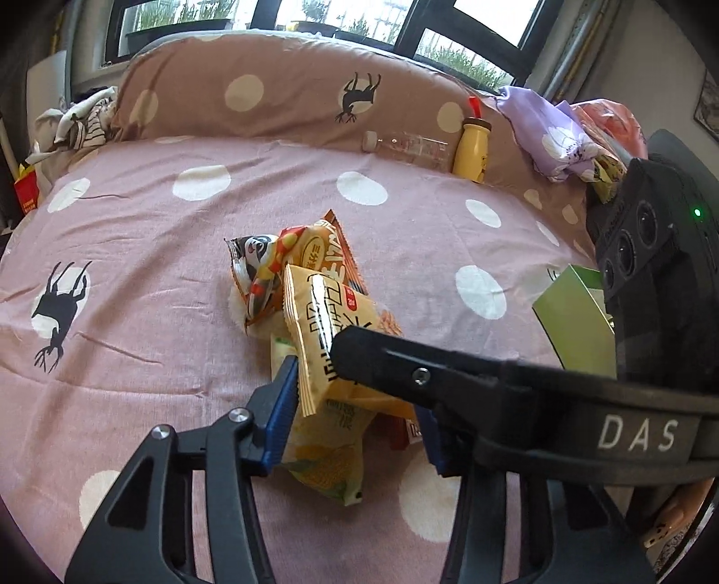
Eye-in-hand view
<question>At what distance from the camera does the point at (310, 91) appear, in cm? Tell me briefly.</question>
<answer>The point at (310, 91) is at a depth of 37.6 centimeters.</answer>
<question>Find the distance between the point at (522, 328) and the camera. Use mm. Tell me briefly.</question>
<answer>The point at (522, 328) lies at roughly 249 millimeters from the camera.</answer>
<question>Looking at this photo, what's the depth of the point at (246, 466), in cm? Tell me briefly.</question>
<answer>From the viewpoint of this photo, the point at (246, 466) is 6.2 centimeters away.</answer>
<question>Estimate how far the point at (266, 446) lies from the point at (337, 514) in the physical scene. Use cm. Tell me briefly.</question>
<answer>Taking depth into account, the point at (337, 514) and the point at (266, 446) are 8.9 centimeters apart.</answer>
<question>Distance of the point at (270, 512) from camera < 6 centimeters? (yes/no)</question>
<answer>no</answer>
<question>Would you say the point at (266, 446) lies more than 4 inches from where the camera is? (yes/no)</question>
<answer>no</answer>
